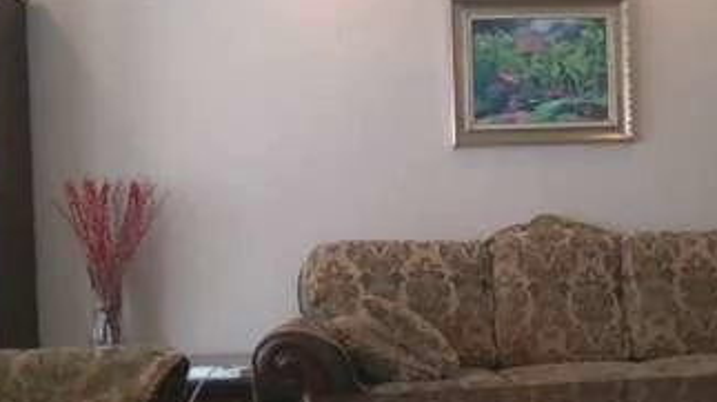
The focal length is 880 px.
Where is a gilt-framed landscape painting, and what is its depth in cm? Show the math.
Pixel: (542, 69)
Edges: (454, 73), (629, 69)
Apparent size = √((629 − 454)² + (73 − 69)²) = 175 px
Physical size ≈ 74.8 cm
Distance = focal length × physical size ÷ apparent size = 880 × 74.8 ÷ 175 = 376.1 cm
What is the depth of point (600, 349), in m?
3.37
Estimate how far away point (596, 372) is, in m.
3.08
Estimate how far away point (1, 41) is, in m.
3.30
